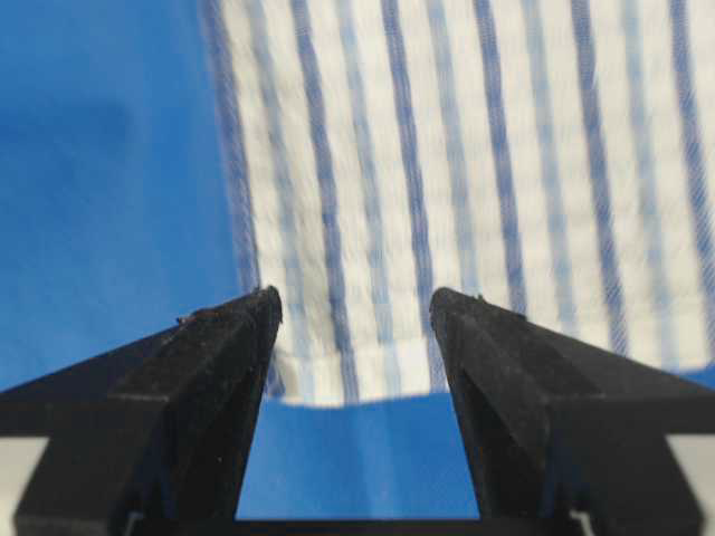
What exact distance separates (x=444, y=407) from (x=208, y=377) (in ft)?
0.454

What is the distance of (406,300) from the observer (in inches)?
9.14

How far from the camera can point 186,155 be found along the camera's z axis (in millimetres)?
242

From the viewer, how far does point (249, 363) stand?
137mm

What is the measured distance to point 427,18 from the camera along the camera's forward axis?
0.744 ft

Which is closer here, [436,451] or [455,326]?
[455,326]

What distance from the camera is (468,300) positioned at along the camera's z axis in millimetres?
139

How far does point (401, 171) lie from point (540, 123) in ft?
0.147

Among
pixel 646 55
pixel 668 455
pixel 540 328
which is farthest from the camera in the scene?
pixel 646 55

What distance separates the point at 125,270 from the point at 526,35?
0.151m

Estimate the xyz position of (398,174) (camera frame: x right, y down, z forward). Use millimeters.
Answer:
(14, -33, 230)

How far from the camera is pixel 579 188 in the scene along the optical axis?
220mm

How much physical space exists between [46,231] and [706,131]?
0.705 feet

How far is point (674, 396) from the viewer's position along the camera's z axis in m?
0.089

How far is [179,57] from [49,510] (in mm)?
192

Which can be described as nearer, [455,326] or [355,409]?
[455,326]

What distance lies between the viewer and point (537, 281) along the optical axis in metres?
0.225

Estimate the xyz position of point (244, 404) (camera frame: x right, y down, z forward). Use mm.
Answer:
(-20, 23, 135)

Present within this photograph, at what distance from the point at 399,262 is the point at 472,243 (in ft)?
0.077

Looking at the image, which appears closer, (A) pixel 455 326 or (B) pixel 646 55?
(A) pixel 455 326

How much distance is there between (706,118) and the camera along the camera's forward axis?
0.212m

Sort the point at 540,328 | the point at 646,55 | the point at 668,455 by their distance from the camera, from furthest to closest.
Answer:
the point at 646,55
the point at 540,328
the point at 668,455

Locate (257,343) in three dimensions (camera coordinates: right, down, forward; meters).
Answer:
(-0.019, 0.013, 0.143)
